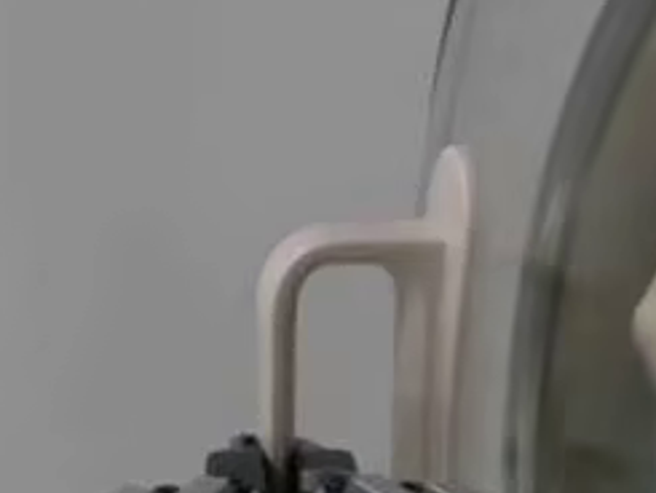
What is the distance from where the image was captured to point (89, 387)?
1.784 feet

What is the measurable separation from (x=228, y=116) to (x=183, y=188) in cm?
5.1

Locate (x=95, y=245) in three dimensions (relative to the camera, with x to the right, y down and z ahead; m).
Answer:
(-0.144, -0.001, 0.529)

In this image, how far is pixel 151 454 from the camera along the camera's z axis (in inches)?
21.82

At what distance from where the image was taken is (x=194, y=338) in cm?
54.4

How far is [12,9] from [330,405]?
0.31 m

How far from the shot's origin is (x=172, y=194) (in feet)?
1.73

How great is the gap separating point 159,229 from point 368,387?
163 mm

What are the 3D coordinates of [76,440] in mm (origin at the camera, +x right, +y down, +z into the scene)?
(-162, 124, 549)

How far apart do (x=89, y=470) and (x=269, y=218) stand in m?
0.20

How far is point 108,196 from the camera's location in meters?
0.53

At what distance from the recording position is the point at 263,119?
20.65 inches

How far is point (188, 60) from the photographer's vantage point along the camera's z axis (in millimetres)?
515

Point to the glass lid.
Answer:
(571, 154)

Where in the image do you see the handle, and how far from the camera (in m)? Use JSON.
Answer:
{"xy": [328, 317], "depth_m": 0.547}

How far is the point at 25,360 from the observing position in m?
0.54
